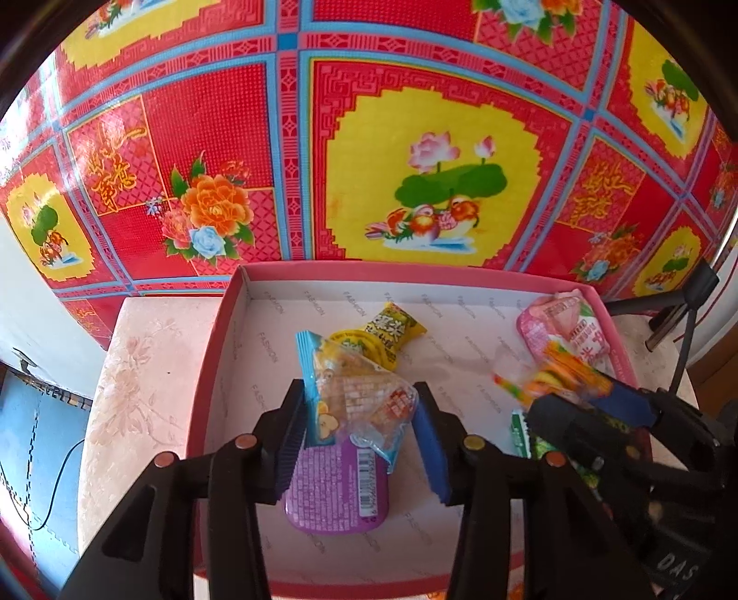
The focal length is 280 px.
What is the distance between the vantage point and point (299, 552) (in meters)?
0.098

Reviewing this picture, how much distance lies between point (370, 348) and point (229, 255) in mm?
103

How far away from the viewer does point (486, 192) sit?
12.9cm

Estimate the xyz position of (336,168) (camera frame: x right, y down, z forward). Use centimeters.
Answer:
(-1.0, -6.9, 12.0)

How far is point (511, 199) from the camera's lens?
131mm

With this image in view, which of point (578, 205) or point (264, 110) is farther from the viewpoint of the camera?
point (578, 205)

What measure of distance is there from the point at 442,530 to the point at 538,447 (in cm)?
6.5

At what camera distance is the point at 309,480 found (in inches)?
4.23

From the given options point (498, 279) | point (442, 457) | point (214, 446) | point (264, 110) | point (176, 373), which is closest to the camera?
point (442, 457)

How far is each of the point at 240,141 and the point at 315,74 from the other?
0.046 meters

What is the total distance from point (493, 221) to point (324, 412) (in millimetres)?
136

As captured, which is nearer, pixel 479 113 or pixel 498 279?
pixel 479 113

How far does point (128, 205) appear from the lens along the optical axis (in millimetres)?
119

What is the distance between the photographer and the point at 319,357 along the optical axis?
0.359 feet

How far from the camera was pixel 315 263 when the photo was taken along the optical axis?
0.542ft

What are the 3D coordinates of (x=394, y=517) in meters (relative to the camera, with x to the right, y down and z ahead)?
(0.018, 0.101, 0.113)

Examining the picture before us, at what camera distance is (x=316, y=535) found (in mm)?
105

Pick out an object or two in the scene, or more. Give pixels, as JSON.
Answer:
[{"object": "clear crinkly packet", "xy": [355, 397]}]
